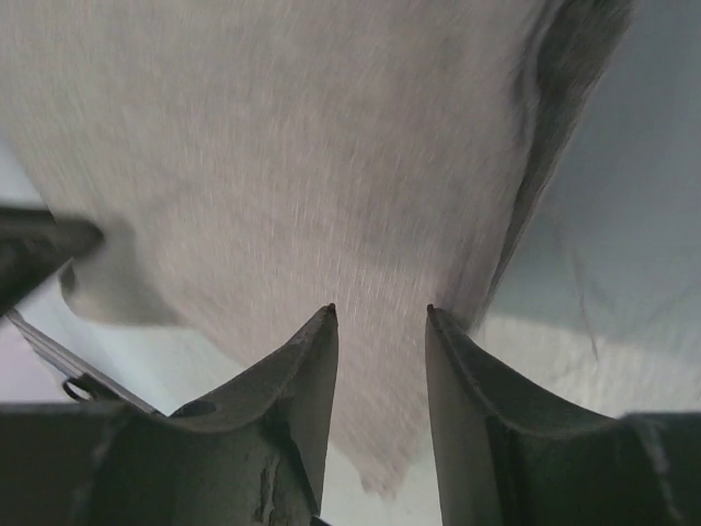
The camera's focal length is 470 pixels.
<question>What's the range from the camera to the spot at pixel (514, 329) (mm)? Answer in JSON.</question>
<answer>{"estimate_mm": 139}</answer>
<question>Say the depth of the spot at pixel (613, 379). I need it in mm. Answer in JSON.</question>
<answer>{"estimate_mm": 126}</answer>
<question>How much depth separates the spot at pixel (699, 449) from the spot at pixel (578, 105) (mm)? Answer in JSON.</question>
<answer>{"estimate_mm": 64}</answer>
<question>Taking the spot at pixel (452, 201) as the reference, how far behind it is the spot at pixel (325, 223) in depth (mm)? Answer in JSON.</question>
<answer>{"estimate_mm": 37}</answer>
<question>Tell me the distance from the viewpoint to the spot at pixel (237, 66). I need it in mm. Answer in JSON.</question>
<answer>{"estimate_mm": 147}</answer>
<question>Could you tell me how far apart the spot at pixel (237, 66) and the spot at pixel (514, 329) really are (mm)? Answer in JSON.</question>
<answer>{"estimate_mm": 116}</answer>
